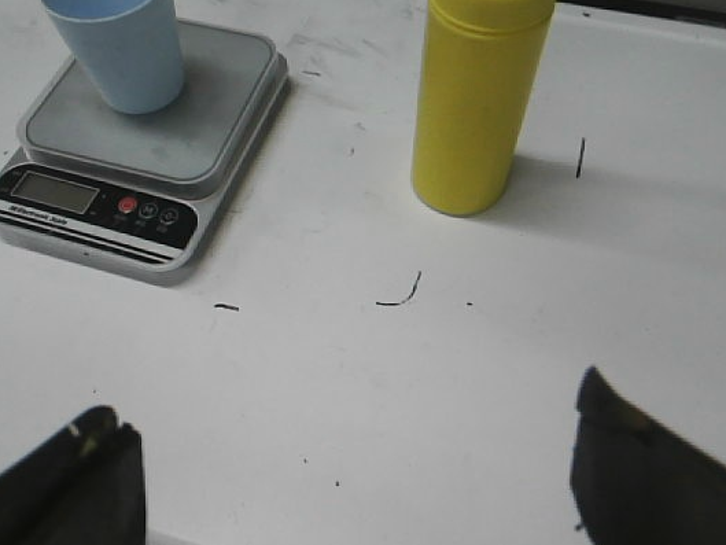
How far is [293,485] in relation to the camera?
355mm

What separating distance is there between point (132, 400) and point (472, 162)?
0.241m

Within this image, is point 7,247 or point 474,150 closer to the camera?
point 474,150

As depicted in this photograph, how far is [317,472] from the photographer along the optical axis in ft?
1.179

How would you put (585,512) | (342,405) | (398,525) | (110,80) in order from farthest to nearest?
1. (110,80)
2. (342,405)
3. (398,525)
4. (585,512)

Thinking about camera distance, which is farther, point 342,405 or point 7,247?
point 7,247

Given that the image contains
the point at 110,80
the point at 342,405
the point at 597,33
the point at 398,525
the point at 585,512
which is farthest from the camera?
the point at 597,33

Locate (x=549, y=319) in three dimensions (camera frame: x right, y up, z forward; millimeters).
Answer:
(112, -28, 412)

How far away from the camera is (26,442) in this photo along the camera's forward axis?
366 millimetres

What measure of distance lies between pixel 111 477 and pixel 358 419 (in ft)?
0.918

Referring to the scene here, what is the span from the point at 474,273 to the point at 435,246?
1.22 inches

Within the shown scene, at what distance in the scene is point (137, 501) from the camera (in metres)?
0.114

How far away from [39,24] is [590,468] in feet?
1.946

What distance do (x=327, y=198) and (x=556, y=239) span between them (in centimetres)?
15.3

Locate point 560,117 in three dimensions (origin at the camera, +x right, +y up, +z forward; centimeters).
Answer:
(14.5, 11.4, 50.3)

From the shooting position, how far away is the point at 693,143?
19.26 inches

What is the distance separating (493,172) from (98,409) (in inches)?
13.67

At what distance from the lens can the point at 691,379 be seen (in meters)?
0.392

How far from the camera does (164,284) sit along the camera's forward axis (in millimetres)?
419

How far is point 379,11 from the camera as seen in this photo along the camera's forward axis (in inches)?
22.34

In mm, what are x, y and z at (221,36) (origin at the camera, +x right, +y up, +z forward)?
(-103, 172, 488)

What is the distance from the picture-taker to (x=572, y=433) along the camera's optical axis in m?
0.373

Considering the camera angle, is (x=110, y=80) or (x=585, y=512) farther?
(x=110, y=80)
